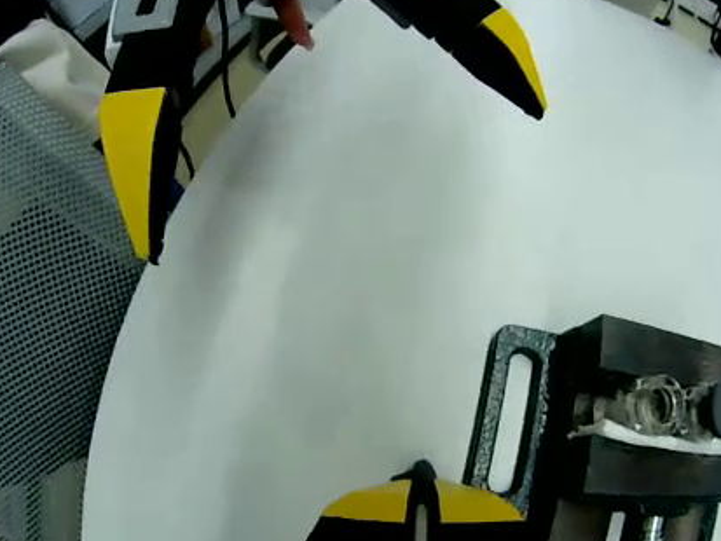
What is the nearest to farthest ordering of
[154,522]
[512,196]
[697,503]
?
[697,503]
[154,522]
[512,196]

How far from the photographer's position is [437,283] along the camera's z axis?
15.9 cm

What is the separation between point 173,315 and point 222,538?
10.6cm

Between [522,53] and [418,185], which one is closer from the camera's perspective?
[522,53]

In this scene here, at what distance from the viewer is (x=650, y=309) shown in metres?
0.142

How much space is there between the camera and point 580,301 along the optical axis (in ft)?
0.487

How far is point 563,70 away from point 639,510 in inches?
11.61

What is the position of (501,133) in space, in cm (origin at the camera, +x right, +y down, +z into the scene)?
(8.1, -8.3, 19.9)

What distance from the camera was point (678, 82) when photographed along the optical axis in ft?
0.767

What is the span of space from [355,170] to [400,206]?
0.035 metres

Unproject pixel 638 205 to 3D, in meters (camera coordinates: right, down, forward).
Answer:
(0.159, -0.043, 0.169)

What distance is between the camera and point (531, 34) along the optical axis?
260 mm

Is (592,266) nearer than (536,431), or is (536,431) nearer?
(536,431)

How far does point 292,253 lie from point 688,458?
18.5cm

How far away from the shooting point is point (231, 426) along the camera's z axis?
0.140 meters

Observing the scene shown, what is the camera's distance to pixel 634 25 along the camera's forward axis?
29.3cm

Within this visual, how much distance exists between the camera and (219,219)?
189 mm

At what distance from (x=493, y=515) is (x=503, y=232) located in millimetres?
129

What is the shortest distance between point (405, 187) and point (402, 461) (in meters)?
0.129

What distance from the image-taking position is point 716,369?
86mm

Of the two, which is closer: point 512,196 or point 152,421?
point 152,421

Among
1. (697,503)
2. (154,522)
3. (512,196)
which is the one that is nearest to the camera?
(697,503)

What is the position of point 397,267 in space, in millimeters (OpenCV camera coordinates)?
(16, -1, 165)
